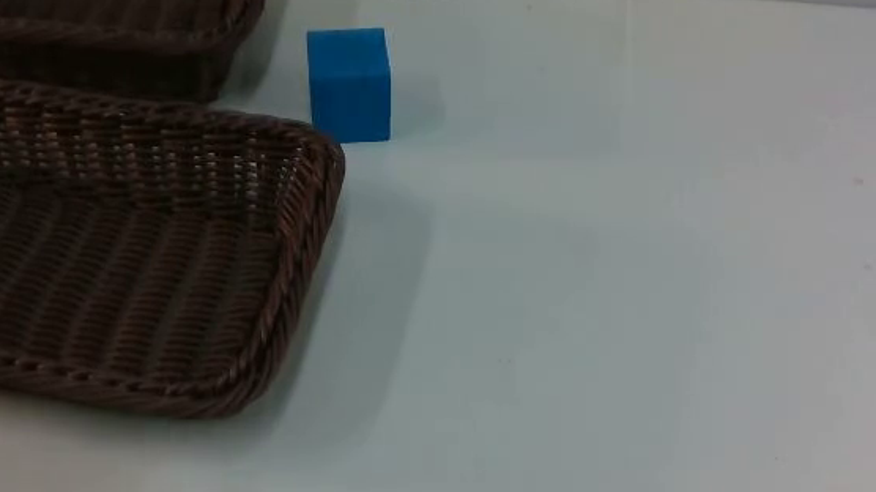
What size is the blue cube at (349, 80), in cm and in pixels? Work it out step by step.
Real size ≈ 6.6 cm
Edge pixels: (347, 30), (353, 141)
Size in the image = sqrt((353 - 347)^2 + (141 - 30)^2) = 111 px
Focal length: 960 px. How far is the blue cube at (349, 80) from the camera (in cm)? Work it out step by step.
Distance from the camera = focal length * real size / size in the image = 960 * 6.6 / 111 = 57.1 cm
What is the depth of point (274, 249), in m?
0.522
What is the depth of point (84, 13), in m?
0.663
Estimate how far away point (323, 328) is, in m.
0.506
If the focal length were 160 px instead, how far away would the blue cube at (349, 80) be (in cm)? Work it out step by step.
Distance from the camera = focal length * real size / size in the image = 160 * 6.6 / 111 = 9.5 cm
